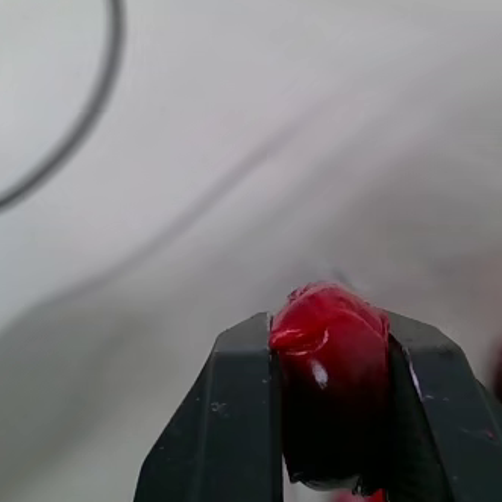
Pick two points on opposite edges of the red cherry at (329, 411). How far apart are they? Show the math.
True span ≈ 2.8 cm
Endpoints: (329, 284), (329, 489)
Span in the image = 489 − 284 = 205 px
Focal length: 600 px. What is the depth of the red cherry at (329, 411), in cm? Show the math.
Depth = focal length × true span ÷ span in the image = 600 × 2.8 ÷ 205 = 8.2 cm
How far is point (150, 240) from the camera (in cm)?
29.8
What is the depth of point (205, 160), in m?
0.317
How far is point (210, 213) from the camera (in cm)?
29.3
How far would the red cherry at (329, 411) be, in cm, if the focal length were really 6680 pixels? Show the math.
Depth = focal length × true span ÷ span in the image = 6680 × 2.8 ÷ 205 = 91.2 cm
